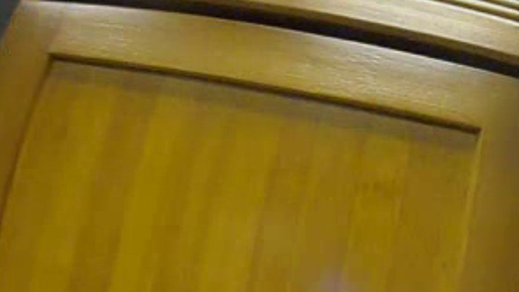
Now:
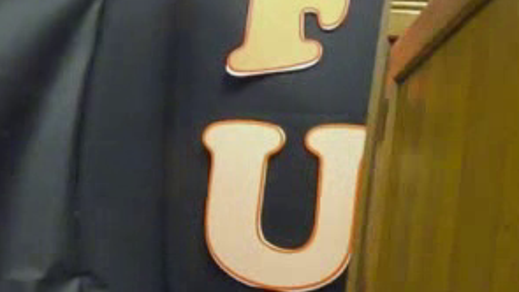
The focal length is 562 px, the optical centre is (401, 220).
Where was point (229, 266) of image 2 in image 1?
out of view
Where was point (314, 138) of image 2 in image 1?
hidden
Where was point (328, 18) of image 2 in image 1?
out of view
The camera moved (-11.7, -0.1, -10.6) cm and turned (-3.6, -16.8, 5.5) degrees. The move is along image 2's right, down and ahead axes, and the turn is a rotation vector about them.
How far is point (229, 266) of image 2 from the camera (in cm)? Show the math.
In image 1: out of view, so can't triangulate
Depth ≈ 90.2 cm
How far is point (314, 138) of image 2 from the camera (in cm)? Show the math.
In image 1: hidden, so can't triangulate
Depth ≈ 87.6 cm
